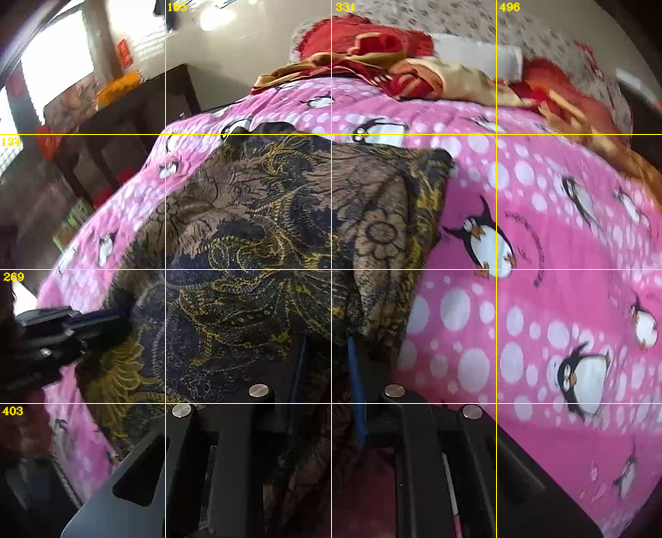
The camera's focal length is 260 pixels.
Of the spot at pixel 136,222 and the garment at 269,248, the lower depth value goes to the garment at 269,248.
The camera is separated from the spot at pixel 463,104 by nine inches.
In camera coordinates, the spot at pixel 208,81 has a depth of forty-four inches.
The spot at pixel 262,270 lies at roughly five inches from the camera.
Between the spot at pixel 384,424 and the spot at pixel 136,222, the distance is twelve inches.
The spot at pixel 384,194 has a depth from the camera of six inches.
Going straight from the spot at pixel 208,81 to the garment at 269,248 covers sixty-nine inches.
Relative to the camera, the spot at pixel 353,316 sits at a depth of five inches.
